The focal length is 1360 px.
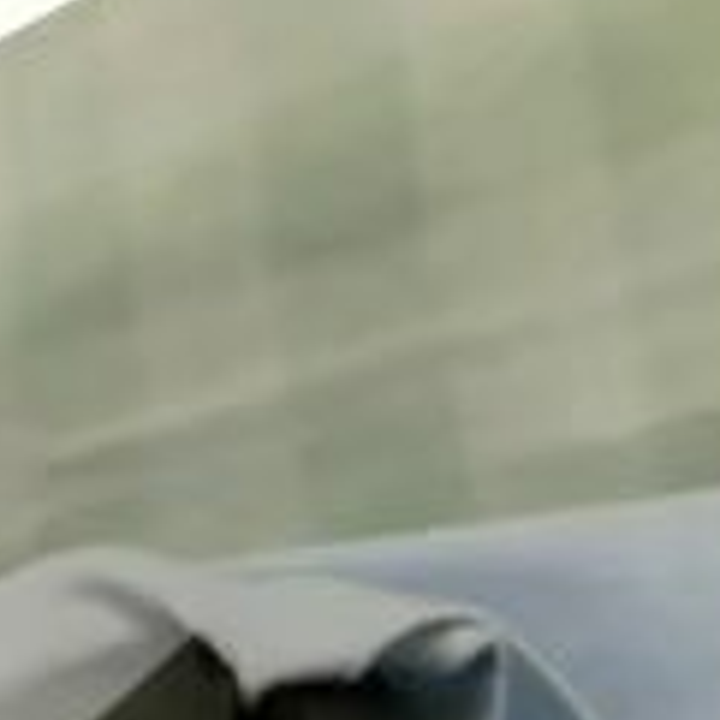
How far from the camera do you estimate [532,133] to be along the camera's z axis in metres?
0.282

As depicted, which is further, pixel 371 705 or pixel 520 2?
pixel 520 2

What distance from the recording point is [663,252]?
0.871 feet

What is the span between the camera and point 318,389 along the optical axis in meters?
0.298

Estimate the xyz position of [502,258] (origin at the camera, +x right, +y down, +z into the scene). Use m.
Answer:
(0.029, -0.021, 0.281)

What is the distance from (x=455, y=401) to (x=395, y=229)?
4.0 centimetres

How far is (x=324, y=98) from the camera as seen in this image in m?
0.306

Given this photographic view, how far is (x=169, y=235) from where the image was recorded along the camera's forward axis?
0.323m

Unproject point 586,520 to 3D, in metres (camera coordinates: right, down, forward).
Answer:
(0.043, 0.031, 0.265)

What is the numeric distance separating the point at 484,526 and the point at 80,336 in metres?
0.117

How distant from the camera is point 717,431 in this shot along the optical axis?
256 mm

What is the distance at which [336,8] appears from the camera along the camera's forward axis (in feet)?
1.011

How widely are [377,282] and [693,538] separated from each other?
0.085m

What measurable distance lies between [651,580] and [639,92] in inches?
3.71

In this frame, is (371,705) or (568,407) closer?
(371,705)

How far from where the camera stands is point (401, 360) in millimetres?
289

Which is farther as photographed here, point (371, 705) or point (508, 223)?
point (508, 223)

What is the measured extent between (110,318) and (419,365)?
85 mm

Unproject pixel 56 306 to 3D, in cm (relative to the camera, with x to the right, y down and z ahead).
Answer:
(-7.6, -1.3, 33.7)

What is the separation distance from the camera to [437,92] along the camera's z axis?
293 millimetres

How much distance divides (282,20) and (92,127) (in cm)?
5.8
